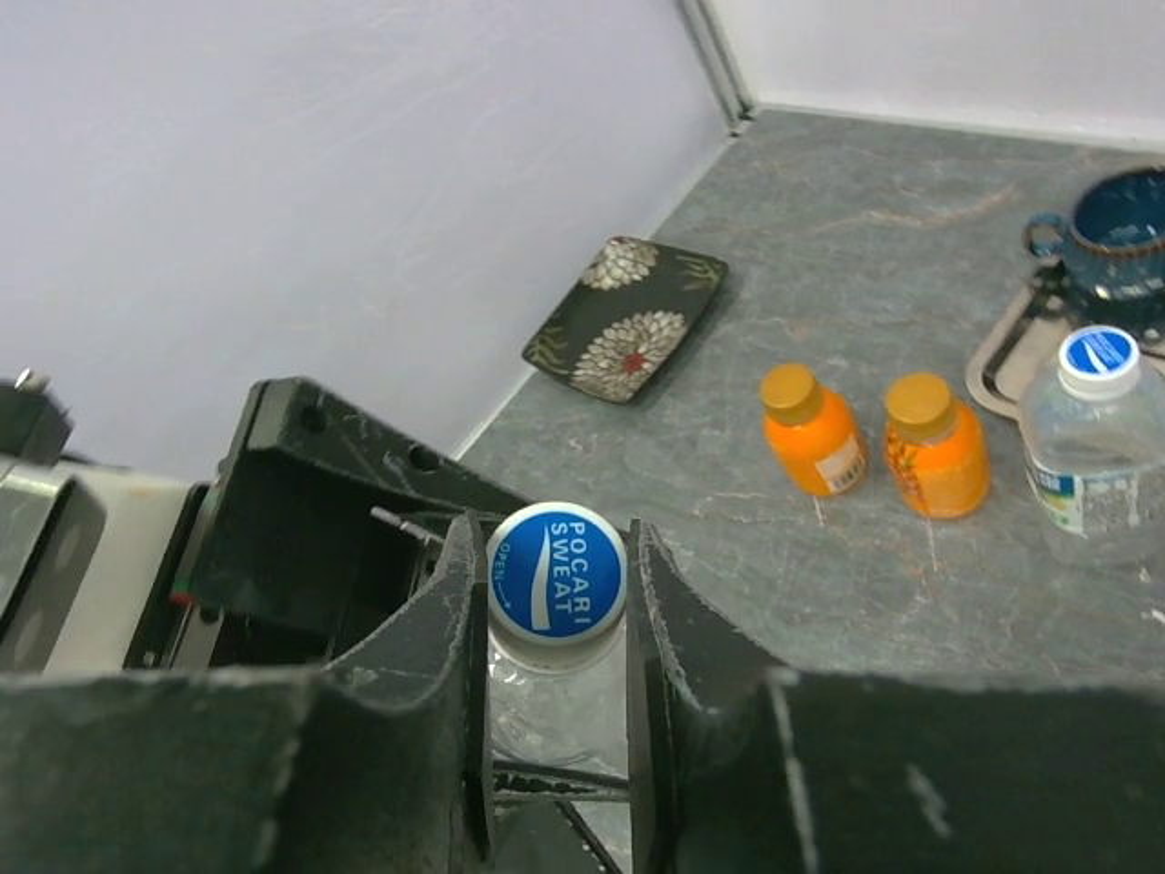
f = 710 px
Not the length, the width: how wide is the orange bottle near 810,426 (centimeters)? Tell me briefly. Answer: Just about 6.1 cm.
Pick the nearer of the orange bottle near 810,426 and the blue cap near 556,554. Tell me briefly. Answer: The blue cap is in front.
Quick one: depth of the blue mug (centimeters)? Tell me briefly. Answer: Depth: 48.6 cm.
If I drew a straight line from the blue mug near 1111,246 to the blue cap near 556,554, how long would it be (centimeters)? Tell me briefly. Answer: I'd say 53.5 cm.
